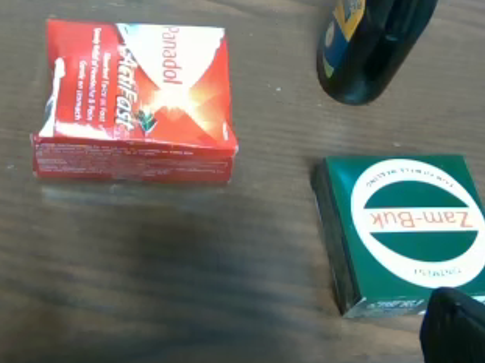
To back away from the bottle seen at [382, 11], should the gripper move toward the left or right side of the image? Left.
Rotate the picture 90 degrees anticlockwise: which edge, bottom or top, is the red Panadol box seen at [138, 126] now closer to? Bottom.
